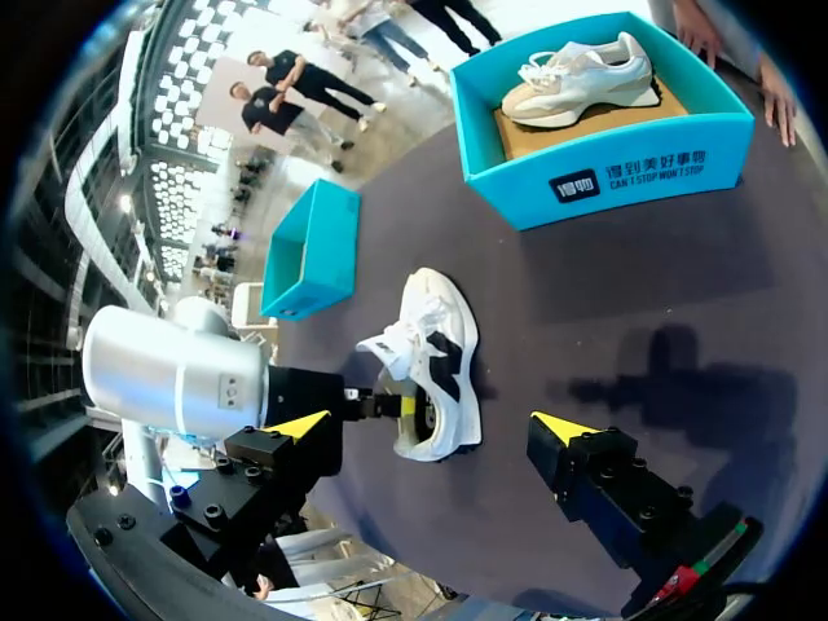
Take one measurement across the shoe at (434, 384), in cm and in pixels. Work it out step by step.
Real size ~ 23.5 cm
Opposite edges: (402, 299), (458, 448)
Apparent size = sqrt((458 - 402)**2 + (448 - 299)**2) = 159 px
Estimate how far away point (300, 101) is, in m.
3.45
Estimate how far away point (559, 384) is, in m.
0.31
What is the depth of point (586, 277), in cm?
30.5
